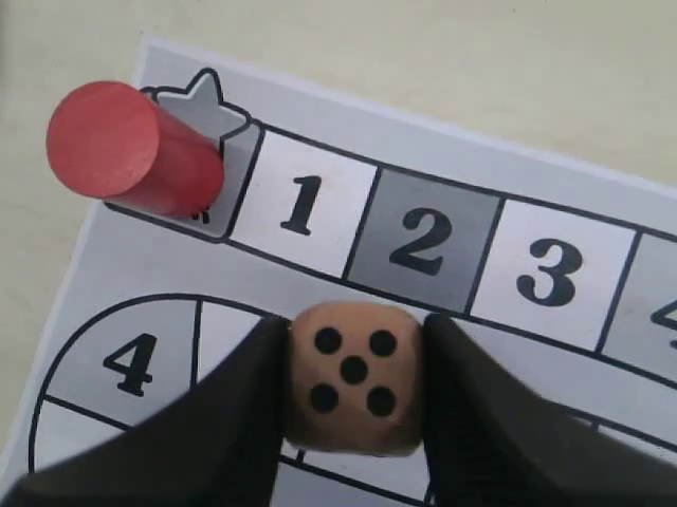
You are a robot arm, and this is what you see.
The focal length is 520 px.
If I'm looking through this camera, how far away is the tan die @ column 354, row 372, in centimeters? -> 10.8
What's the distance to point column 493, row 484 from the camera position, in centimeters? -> 7.1
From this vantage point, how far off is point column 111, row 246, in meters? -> 0.203
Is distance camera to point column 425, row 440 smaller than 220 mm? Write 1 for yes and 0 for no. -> 1
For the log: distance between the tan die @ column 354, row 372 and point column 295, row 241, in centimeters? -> 9.3
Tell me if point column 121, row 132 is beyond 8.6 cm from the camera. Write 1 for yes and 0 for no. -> 1
